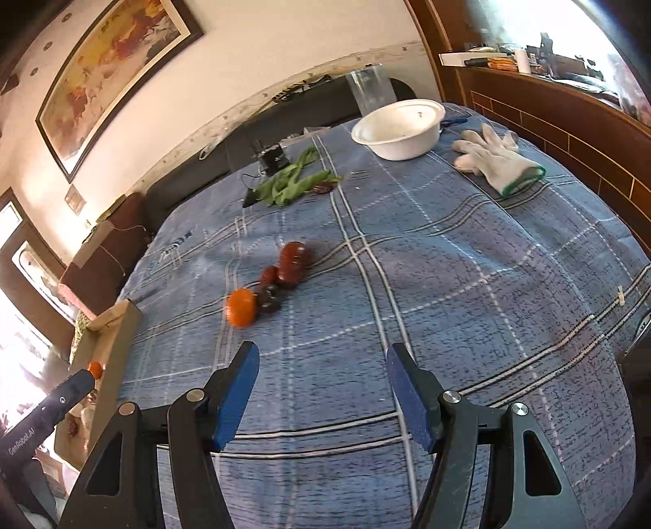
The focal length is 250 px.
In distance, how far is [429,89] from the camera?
41.48 inches

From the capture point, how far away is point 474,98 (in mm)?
658

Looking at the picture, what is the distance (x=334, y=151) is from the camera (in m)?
0.455

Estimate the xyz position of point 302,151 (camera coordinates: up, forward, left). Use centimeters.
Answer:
(30.7, 53.7, 4.6)

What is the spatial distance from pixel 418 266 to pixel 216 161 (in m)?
1.443

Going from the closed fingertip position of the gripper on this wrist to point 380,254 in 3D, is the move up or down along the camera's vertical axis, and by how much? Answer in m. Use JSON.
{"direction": "up", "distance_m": 0.059}

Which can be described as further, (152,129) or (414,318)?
(152,129)

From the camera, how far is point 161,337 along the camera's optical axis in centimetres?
28.5

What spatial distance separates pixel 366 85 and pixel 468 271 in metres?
0.416

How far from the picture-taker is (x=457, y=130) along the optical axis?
0.328m

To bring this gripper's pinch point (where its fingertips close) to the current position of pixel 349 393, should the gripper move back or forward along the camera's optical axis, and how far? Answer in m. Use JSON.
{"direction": "forward", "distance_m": 0.023}

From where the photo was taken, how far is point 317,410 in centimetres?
15.2

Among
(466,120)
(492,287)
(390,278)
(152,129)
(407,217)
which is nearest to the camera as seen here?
(492,287)

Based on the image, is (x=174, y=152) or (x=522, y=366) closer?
(x=522, y=366)

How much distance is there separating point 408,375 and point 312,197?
1.012ft

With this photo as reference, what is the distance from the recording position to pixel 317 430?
0.467 feet

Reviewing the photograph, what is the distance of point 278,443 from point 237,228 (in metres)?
0.322

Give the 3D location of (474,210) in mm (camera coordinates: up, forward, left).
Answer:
(66, 199, -145)

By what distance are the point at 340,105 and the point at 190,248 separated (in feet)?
3.650

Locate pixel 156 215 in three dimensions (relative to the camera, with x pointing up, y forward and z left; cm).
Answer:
(46.8, 146.6, 118.5)

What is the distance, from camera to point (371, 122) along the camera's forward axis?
1.174 feet

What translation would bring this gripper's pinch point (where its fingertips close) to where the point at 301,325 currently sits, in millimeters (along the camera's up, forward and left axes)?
(-1, 78, 18)

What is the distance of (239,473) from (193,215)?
0.618m

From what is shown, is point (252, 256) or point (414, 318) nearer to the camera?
point (414, 318)

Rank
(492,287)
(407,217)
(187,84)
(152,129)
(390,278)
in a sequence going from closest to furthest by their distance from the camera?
(492,287)
(390,278)
(407,217)
(187,84)
(152,129)

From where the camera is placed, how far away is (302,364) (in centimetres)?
18.1

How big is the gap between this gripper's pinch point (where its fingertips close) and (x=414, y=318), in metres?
0.077
